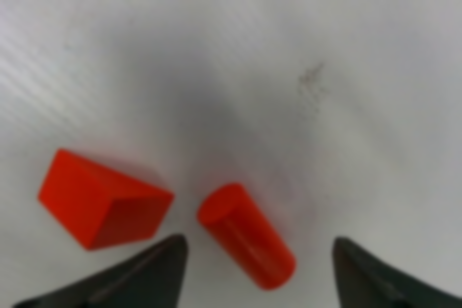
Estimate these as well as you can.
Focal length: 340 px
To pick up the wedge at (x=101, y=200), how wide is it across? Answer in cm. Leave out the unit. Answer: 3.2
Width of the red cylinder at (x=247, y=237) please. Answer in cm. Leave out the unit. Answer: 2.3
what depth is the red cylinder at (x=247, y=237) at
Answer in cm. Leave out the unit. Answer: 14.2
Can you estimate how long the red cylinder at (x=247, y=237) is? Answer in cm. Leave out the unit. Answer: 5.4
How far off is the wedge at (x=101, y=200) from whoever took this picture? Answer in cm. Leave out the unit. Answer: 12.0
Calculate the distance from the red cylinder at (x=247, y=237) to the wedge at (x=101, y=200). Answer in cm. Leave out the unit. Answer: 5.7
